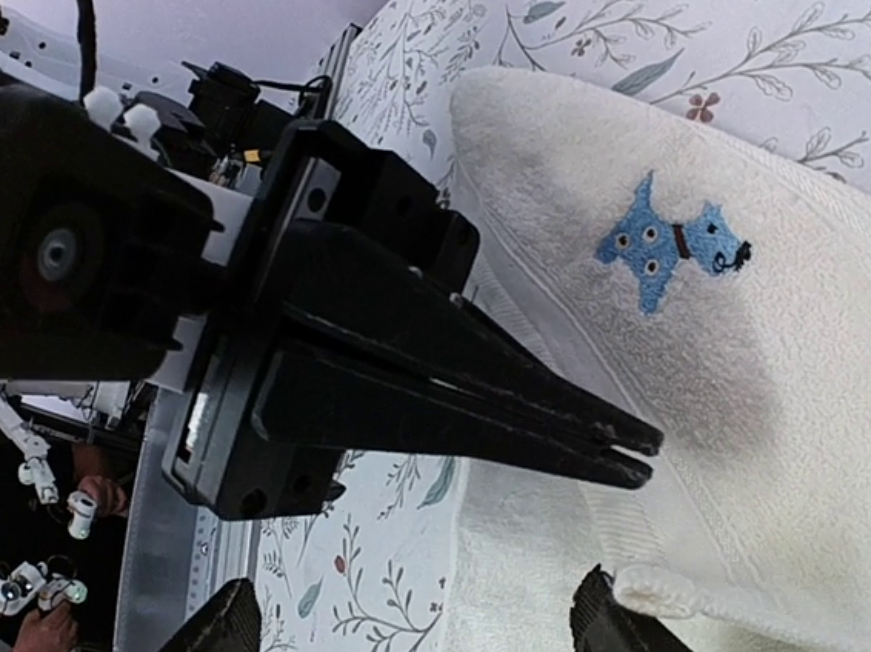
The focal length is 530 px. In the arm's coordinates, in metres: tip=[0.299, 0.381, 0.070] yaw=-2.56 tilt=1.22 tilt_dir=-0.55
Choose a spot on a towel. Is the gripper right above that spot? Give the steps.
Towel: pixel (700, 279)
Going straight down, the gripper lands at: (592, 601)
Error right in the picture ≈ 0.059 m
Error up in the picture ≈ 0.068 m
Picture right, in the arm's axes = (cos(yaw), sin(yaw)) = (cos(-2.56), sin(-2.56)) = (-0.836, -0.549)
Picture up, in the arm's axes = (-sin(yaw), cos(yaw)) = (0.549, -0.836)
Move = error right × picture right + error up × picture up = 0.059 × (-0.836, -0.549) + 0.068 × (0.549, -0.836) = (-0.012, -0.089) m
Target = tip + move = (0.299, 0.381) + (-0.012, -0.089) = (0.287, 0.292) m
Length of the move = √((-0.012)² + (-0.089)²) = 0.090 m
Lined up (within 0.02 m)? 0.090 ≥ 0.02, so no
